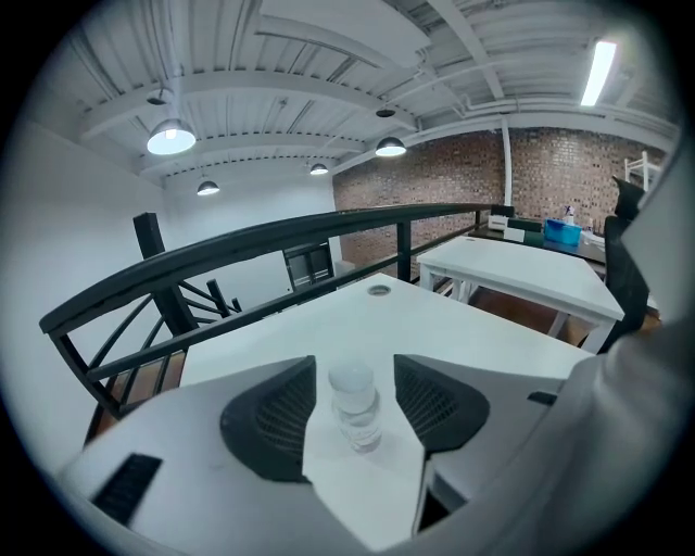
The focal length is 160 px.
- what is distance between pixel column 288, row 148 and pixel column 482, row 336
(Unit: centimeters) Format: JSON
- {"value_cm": 569.1}
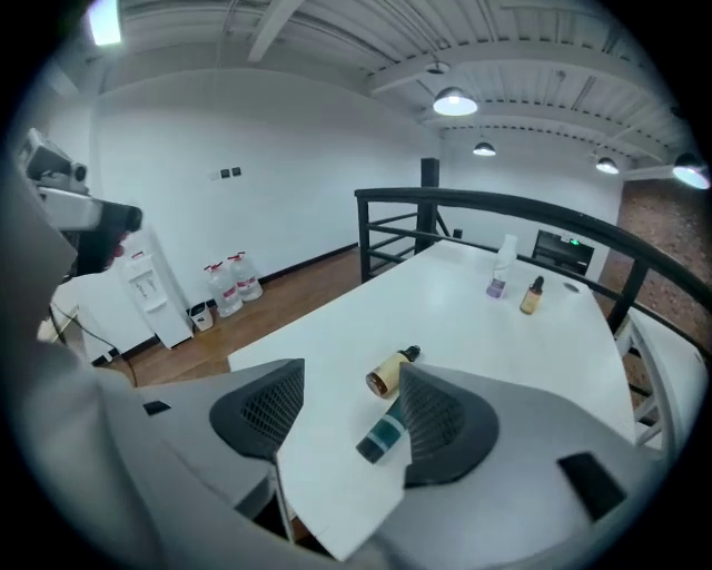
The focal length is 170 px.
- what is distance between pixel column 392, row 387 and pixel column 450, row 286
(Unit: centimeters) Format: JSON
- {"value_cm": 28.9}
